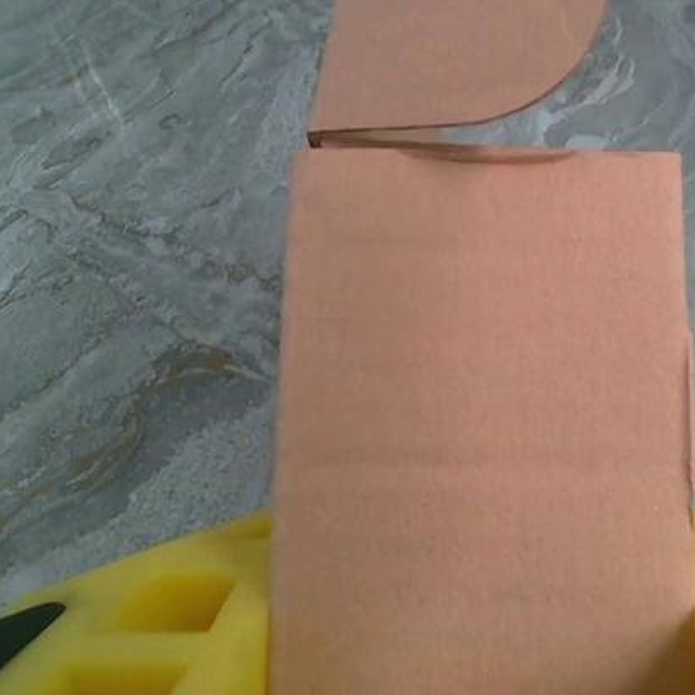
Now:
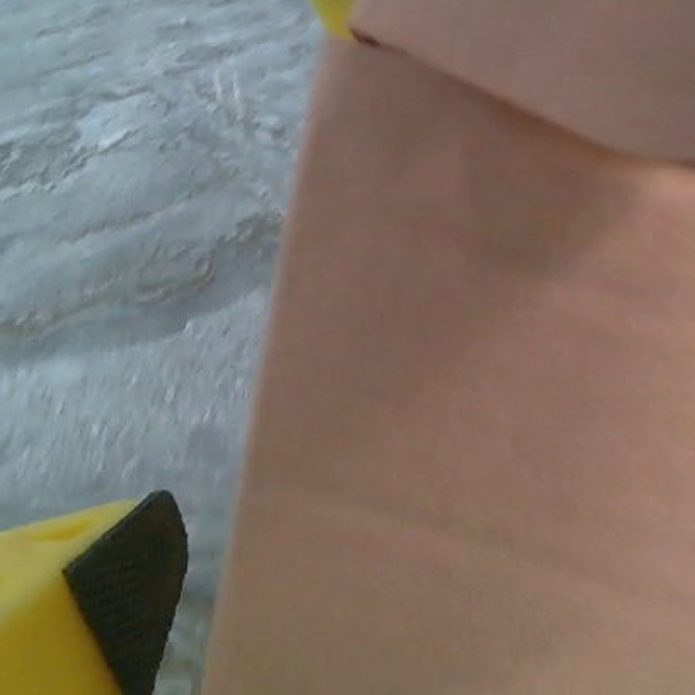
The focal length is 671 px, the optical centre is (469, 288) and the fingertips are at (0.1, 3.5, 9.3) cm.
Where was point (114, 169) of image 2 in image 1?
[13, 326]
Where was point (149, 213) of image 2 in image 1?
[61, 373]
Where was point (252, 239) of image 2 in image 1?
[172, 378]
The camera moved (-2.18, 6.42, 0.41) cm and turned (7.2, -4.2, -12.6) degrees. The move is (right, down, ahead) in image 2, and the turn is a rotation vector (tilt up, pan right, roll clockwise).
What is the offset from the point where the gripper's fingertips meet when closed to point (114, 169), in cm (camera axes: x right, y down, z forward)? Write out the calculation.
In image 1: (13, 326)
Lens distortion: small
Without the rotation = (13, 326) rotated by (-7.2, 4.2, 12.6) degrees = (73, 315)
Shift in y = 315 − 169 = 146 px
Pixels from centre = 315 − 288 = 27 px
Depth = (focal length × move down − pixels from centre × move ahead) / shift = (671 × 6.42 − 27 × 0.41) / 146 = (4307.82 − 11.07) / 146 = 4296.75 / 146 = 29.4 cm
Right of the camera ≈ -15.7 cm
Down from the camera ≈ -5.3 cm
From the fingertips = (right, down, depth) − fingertips = (-15.7, -5.3, 29.4) − (0.1, 3.5, 9.3) = (-15.8, -8.8, 20.1) cm
If I closed now, would that point be between the fingertips? no
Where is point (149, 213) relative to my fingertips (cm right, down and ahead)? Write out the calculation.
In image 1: (61, 373)
Lens distortion: small
Without the rotation = (61, 373) rotated by (-7.2, 4.2, 12.6) degrees = (102, 370)
Shift in y = 370 − 213 = 157 px
Pixels from centre = 370 − 288 = 82 px
Depth = (focal length × move down − pixels from centre × move ahead) / shift = (671 × 6.42 − 82 × 0.41) / 157 = (4307.82 − 33.62) / 157 = 4274.2 / 157 = 27.2 cm
Right of the camera ≈ -13.2 cm
Down from the camera ≈ -3.1 cm
From the fingertips = (right, down, depth) − fingertips = (-13.2, -3.1, 27.2) − (0.1, 3.5, 9.3) = (-13.3, -6.6, 17.9) cm
If I closed now, would that point be between the fingertips? no
